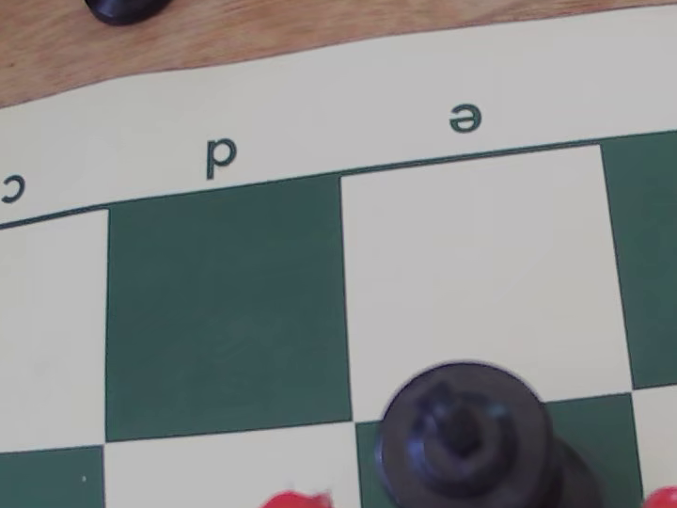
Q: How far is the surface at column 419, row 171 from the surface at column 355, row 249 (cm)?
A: 1.5 cm
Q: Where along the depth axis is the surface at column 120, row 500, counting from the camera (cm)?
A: 15.9 cm
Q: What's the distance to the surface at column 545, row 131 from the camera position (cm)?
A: 16.5 cm
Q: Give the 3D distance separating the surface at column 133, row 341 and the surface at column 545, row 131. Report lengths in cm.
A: 6.7 cm
